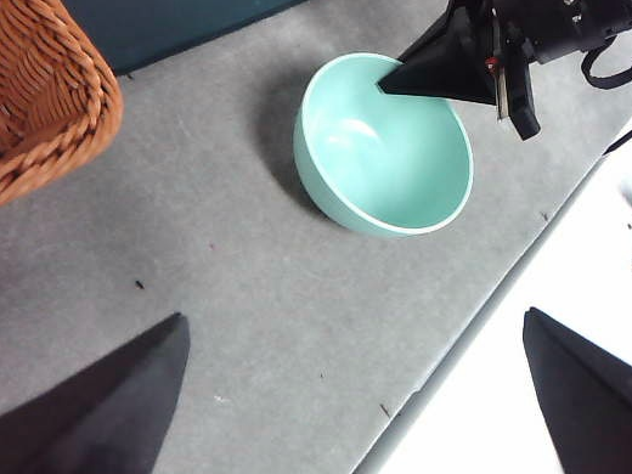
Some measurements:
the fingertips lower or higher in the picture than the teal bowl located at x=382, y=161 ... Lower.
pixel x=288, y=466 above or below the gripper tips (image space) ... Below.
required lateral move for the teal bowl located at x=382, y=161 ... Right.
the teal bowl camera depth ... 0.38m.
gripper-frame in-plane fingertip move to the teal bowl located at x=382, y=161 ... 0.02m to the right, 0.04m down.
